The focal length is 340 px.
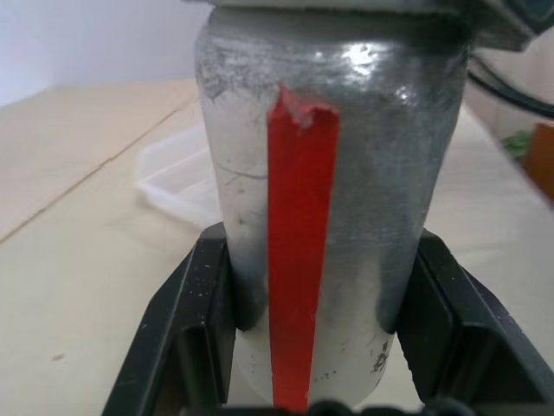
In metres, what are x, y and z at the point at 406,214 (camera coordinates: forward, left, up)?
(0.059, -0.023, -0.001)

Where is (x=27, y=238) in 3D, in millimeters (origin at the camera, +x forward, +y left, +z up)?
(227, 168, -19)

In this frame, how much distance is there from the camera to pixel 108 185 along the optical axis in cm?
27.9

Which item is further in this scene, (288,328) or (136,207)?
(136,207)

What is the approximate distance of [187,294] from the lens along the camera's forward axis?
6.4cm

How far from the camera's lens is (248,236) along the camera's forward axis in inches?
2.49

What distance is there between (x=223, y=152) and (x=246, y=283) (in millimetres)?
28

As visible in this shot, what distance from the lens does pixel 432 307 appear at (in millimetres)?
65

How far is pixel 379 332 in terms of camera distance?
0.076 metres

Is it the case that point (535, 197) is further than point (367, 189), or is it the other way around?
point (535, 197)

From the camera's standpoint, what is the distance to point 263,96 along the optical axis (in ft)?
0.184

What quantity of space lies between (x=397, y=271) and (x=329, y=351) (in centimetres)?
2.4

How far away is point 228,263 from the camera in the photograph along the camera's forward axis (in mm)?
75

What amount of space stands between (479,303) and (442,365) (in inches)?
0.54

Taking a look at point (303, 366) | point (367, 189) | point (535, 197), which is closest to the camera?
point (367, 189)

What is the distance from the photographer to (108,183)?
282 mm

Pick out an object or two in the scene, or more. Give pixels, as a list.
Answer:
- silvery red-striped jar [312,199]
